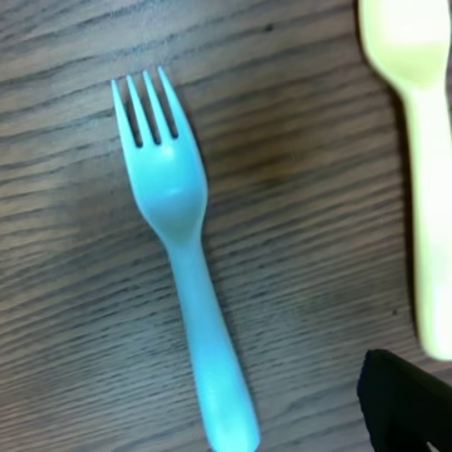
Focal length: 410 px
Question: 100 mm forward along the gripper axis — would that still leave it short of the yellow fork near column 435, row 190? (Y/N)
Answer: N

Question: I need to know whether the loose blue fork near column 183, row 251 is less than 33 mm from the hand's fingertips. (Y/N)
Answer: N

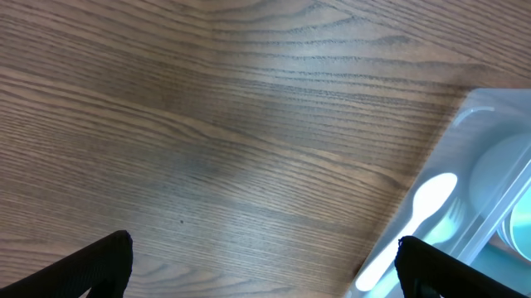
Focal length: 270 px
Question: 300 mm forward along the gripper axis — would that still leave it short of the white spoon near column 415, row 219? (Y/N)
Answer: N

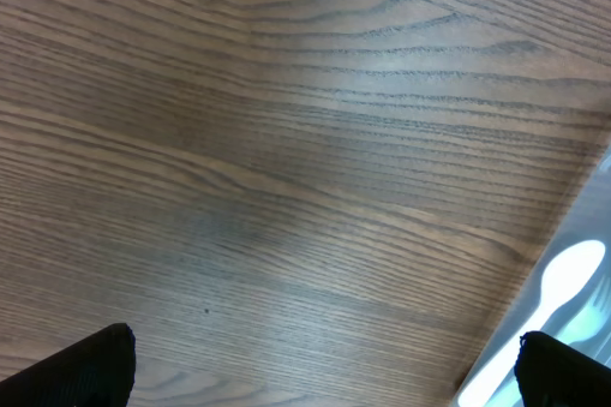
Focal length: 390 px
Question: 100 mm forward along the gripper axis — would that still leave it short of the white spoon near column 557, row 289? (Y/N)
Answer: Y

